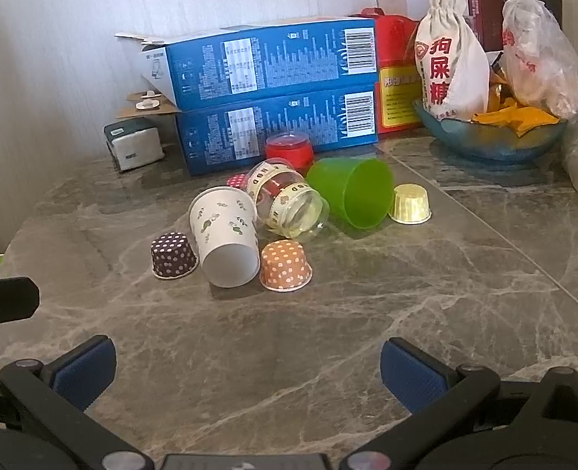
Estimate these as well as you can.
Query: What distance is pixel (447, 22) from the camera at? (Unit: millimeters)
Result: 506mm.
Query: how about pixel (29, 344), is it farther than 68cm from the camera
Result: No
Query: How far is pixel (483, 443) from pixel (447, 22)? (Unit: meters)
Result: approx 0.591m
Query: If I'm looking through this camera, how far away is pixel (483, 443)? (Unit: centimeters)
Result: 5.7cm or so.
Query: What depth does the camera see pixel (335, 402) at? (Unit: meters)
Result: It's 0.259m away.
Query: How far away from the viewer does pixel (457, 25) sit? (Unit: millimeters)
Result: Estimated at 496mm.
